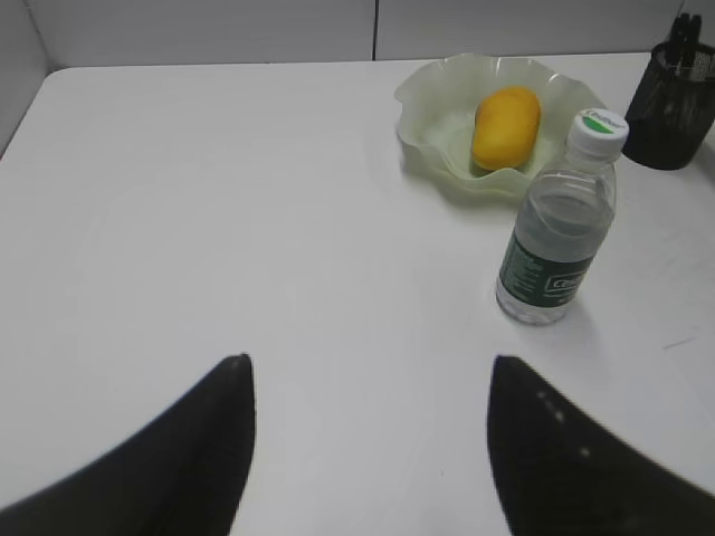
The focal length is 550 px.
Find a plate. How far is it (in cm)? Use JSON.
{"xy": [430, 101], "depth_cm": 59.1}
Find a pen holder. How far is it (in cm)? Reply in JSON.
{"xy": [670, 94], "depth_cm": 51.9}
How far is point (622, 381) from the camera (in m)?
0.398
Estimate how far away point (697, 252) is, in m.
0.488
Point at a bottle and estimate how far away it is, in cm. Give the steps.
Position in the image: (559, 235)
Endpoints: (524, 198), (607, 234)
Span in pixels = √((607 − 524)² + (234 − 198)²) = 90 px
Physical span ≈ 5.8 cm
Depth = focal length × physical span ÷ span in pixels = 550 × 5.8 ÷ 90 = 35.4 cm
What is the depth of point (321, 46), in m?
0.686
